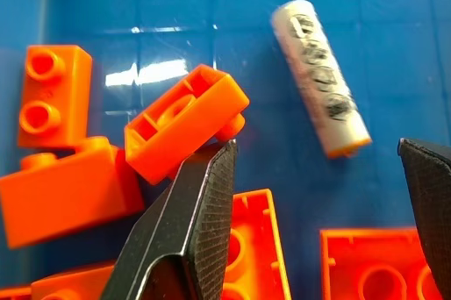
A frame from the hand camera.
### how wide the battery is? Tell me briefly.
Something like 1.4 cm.

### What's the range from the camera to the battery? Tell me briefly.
The depth is 11.2 cm.

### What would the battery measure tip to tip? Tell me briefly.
I make the battery about 5.5 cm.

